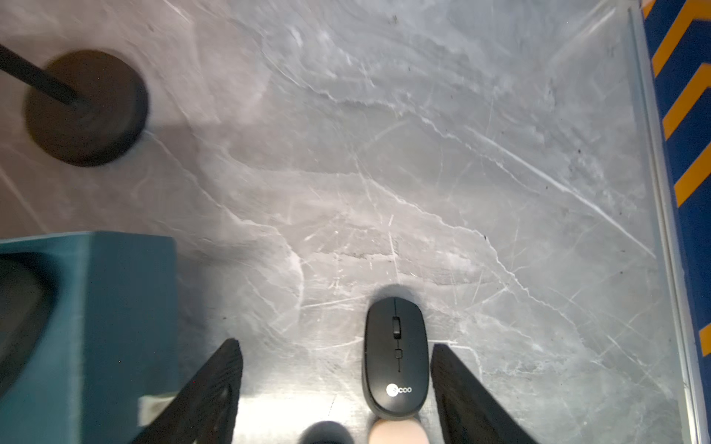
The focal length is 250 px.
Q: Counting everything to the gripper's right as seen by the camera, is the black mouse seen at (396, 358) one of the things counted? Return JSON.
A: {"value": "yes"}
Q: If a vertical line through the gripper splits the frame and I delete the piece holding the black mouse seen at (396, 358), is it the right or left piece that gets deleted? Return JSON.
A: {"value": "right"}
